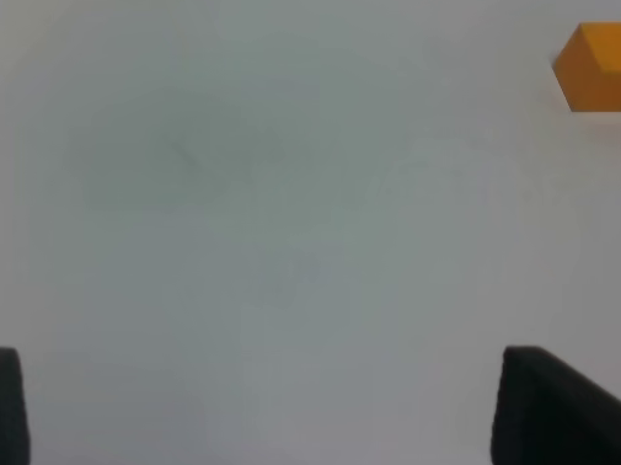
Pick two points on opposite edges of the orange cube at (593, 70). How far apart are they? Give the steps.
Physical size ≈ 5.2 cm
Endpoints: (593, 22), (593, 111)
Size in pixels = 111 - 22 = 89 px
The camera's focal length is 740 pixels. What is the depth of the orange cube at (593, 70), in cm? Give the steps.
Distance = focal length × physical size / size in pixels = 740 × 5.2 / 89 = 43.2 cm
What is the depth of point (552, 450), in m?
0.10
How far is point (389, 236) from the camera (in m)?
0.38
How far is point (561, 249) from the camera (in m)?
0.39
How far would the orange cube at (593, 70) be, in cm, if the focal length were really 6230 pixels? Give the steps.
Distance = focal length × physical size / size in pixels = 6230 × 5.2 / 89 = 364.0 cm
